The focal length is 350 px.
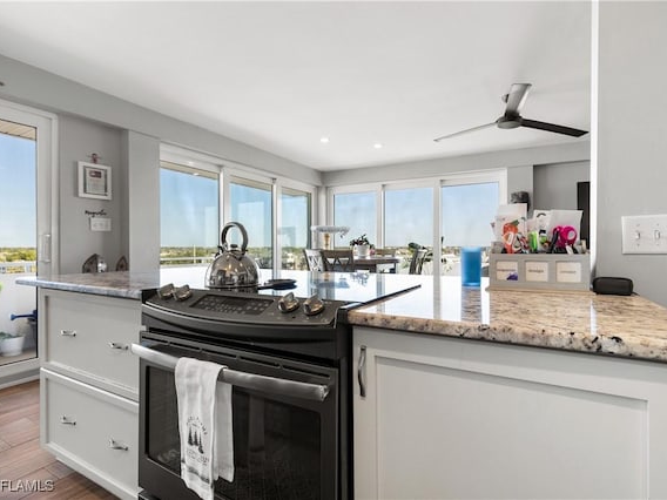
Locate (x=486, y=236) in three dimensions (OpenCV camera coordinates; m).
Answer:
(2.43, -0.21, 5.47)

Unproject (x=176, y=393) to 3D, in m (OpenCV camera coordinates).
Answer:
(-0.48, 0.44, 1.11)

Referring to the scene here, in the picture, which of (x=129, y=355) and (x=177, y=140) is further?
(x=177, y=140)

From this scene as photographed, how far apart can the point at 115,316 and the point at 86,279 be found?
419 millimetres

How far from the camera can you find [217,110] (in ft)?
12.1

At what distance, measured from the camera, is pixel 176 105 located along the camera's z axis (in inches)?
139

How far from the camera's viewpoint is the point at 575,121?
371cm

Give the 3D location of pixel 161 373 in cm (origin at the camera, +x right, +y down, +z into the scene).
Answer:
(-56, 41, 119)

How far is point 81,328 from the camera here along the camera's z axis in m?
1.54

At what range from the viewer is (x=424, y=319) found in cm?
75

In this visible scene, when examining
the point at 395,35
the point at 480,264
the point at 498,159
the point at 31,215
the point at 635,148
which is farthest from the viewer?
the point at 498,159

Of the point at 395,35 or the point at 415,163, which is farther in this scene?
the point at 415,163

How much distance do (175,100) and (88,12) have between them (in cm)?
129

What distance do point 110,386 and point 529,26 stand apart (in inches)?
116

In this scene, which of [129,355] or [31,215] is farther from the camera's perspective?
[31,215]

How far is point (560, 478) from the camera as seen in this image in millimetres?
647

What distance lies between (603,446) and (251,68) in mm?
2988

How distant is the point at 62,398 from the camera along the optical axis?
1628mm

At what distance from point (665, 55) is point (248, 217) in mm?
4834

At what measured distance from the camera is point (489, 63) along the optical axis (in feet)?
8.58

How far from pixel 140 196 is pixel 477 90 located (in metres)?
3.36

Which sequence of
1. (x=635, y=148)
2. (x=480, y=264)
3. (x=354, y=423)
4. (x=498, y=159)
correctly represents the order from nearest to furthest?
(x=354, y=423) < (x=635, y=148) < (x=480, y=264) < (x=498, y=159)

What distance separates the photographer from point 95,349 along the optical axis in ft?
4.87
